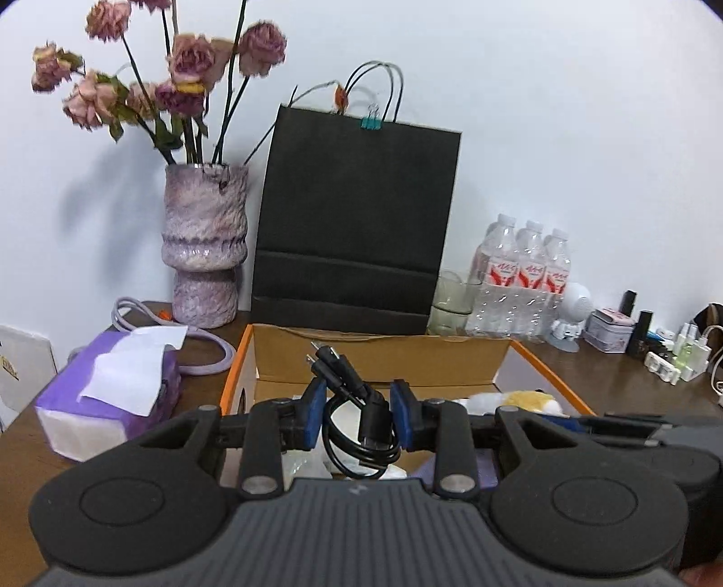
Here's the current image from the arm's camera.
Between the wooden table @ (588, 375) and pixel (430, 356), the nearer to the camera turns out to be pixel (430, 356).
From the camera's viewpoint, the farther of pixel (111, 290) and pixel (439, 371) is pixel (111, 290).
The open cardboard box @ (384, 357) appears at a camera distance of 0.39 m.
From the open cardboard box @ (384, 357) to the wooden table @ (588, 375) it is 0.41 m.
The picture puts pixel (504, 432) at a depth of 0.08 m.
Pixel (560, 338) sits 0.61 m from the camera.
